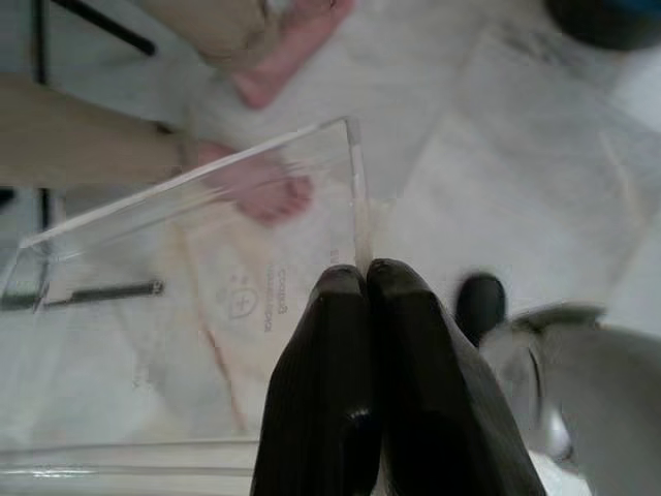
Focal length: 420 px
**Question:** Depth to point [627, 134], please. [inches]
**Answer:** 23.0in

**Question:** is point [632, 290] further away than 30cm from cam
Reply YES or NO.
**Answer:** YES

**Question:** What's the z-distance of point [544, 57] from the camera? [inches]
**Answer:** 24.1in

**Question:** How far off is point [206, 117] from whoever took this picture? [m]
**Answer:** 0.780m

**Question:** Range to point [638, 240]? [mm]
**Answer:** 575mm

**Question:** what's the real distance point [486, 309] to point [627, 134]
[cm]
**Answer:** 31.4cm

